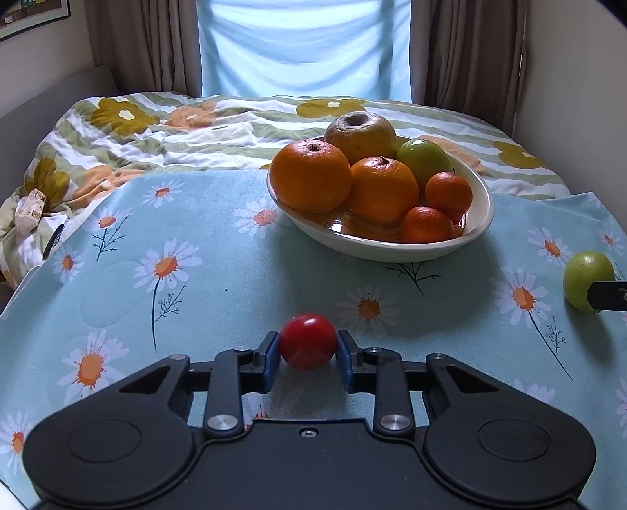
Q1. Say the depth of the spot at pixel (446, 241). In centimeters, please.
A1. About 17.3 cm.

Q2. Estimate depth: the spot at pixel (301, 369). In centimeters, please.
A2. The depth is 14.3 cm.

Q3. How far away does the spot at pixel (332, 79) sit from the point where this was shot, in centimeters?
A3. 125.9 cm from the camera.

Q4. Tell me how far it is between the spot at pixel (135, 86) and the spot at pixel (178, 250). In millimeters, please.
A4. Just about 1581 mm.

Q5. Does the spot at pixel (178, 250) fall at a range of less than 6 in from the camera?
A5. no

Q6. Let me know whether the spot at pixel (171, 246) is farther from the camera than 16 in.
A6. no

